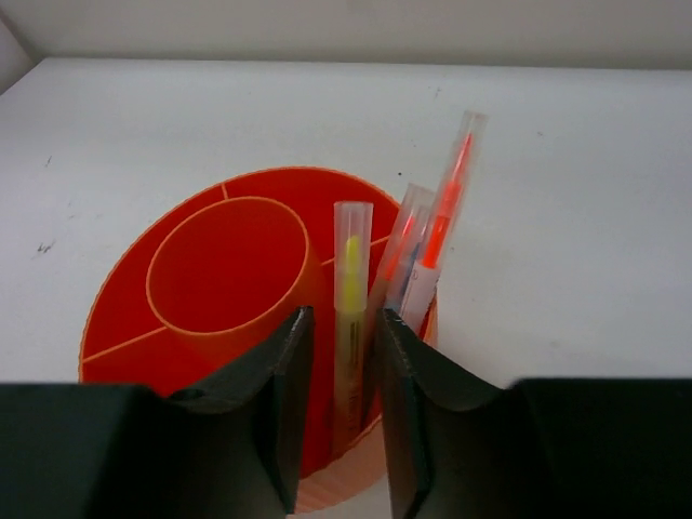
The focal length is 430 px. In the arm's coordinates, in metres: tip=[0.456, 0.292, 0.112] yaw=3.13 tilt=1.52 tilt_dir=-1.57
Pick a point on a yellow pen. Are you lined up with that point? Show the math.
Yellow pen: at (351, 215)
Going straight down, the gripper lands at: (342, 317)
Offset right in the picture: about 0.010 m
Offset up in the picture: about 0.013 m
Picture right, in the arm's axes = (cos(yaw), sin(yaw)) = (cos(3.13), sin(3.13)) = (-1.000, 0.012)
Picture up, in the arm's axes = (-sin(yaw), cos(yaw)) = (-0.012, -1.000)
Move = offset right * picture right + offset up * picture up = 0.010 * (-1.000, 0.012) + 0.013 * (-0.012, -1.000) = (-0.010, -0.013) m
New position = tip + move = (0.456, 0.292) + (-0.010, -0.013) = (0.446, 0.279) m
Length of the move = sqrt((-0.010)^2 + (-0.013)^2) = 0.016 m
Lined up (within 0.02 m)? 0.016 < 0.02, so yes
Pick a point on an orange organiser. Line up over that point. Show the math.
Orange organiser: at (227, 264)
Going straight down, the gripper lands at: (342, 317)
Offset right in the picture: about -0.052 m
Offset up in the picture: about 0.034 m
Picture right, in the arm's axes = (cos(yaw), sin(yaw)) = (cos(3.13), sin(3.13)) = (-1.000, 0.012)
Picture up, in the arm's axes = (-sin(yaw), cos(yaw)) = (-0.012, -1.000)
Move = offset right * picture right + offset up * picture up = -0.052 * (-1.000, 0.012) + 0.034 * (-0.012, -1.000) = (0.052, -0.035) m
New position = tip + move = (0.456, 0.292) + (0.052, -0.035) = (0.508, 0.257) m
Length of the move = sqrt(0.052^2 + (-0.035)^2) = 0.063 m
Lined up before the move (within 0.02 m)? 0.063 >= 0.02, so no
